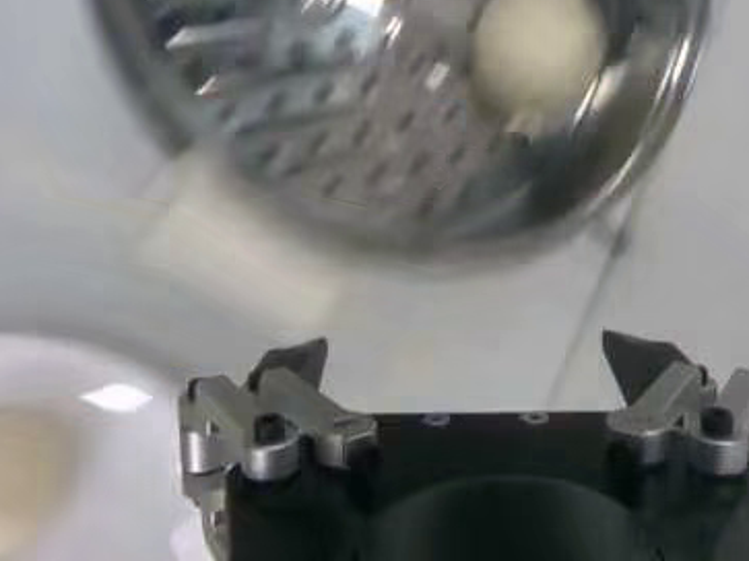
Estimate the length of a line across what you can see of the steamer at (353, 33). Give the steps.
Physical size ≈ 27.6 cm
Edge pixels: (106, 33), (702, 33)
Size in pixels = 702 - 106 = 596 px
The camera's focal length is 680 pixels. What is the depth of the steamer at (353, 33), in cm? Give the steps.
Depth = focal length × physical size / size in pixels = 680 × 27.6 / 596 = 31.5 cm
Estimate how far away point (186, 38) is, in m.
0.306
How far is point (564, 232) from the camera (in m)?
0.308
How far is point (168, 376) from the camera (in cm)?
44.5
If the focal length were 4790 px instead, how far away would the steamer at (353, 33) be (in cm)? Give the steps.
Depth = focal length × physical size / size in pixels = 4790 × 27.6 / 596 = 221.8 cm
